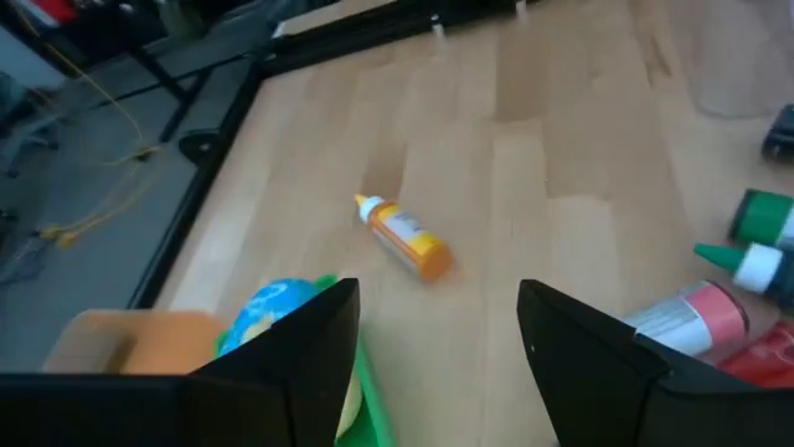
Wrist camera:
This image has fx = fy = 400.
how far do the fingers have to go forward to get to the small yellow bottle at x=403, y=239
21.1 cm.
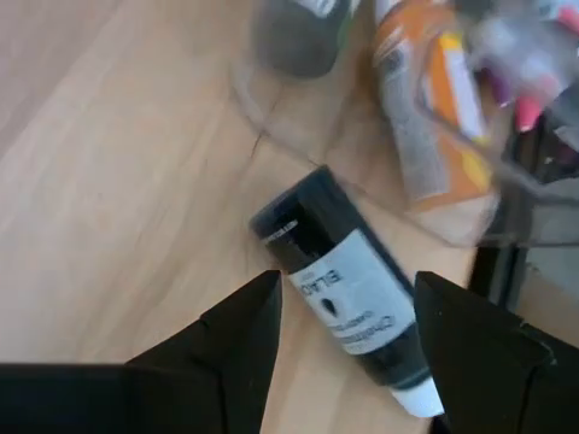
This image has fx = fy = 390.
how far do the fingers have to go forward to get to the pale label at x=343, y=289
2.1 cm.
